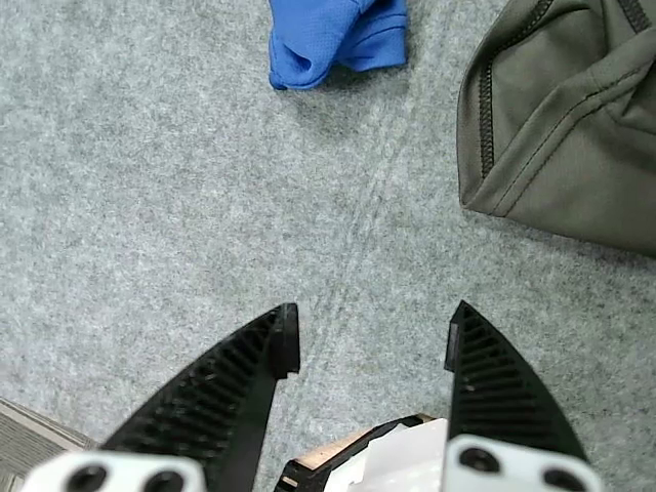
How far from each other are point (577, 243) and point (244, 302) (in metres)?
0.181

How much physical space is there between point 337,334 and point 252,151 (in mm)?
116

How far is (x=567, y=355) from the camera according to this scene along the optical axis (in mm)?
234

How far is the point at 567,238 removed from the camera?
23.3cm

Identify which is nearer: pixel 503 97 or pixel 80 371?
pixel 503 97

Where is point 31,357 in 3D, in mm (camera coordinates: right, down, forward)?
(-190, 78, 314)

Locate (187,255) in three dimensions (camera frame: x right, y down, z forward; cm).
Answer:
(-7.7, 0.9, 28.3)

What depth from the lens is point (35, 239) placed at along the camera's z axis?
0.310m

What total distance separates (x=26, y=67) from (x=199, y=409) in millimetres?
314

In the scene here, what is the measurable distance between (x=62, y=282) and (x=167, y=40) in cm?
16.8

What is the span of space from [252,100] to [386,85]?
0.253 ft

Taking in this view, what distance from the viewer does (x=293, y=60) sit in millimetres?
240

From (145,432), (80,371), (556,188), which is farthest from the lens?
(80,371)

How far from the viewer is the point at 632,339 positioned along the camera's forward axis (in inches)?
8.87

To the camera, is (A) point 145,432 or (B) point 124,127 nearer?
(A) point 145,432

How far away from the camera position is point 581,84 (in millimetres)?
215

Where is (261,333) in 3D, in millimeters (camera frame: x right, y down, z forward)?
(-13, 23, 118)

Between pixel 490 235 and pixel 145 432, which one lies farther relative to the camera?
pixel 490 235

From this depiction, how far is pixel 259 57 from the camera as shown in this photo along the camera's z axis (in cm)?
26.9

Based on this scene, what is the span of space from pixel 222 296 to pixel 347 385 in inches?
3.52

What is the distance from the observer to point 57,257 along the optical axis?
305mm

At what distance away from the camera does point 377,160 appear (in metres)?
0.254

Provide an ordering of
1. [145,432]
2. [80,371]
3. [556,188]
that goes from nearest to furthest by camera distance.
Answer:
1. [145,432]
2. [556,188]
3. [80,371]
